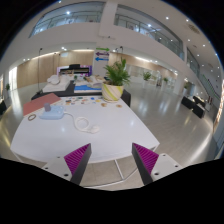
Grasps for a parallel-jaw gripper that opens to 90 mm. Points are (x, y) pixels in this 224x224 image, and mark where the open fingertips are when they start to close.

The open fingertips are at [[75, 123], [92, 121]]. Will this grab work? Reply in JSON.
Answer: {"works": false, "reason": "finger_hits_object"}

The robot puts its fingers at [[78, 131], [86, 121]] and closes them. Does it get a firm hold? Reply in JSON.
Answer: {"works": false, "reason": "finger_hits_object"}

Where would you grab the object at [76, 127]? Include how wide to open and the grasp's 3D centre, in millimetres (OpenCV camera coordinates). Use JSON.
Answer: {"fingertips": [[73, 125], [90, 123]], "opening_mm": 90, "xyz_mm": [-154, 66, 427]}

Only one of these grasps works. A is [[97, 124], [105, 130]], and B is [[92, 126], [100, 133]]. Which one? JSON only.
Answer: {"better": "B", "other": "misses"}

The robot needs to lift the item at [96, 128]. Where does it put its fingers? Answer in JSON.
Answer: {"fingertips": [[90, 126], [101, 134]]}

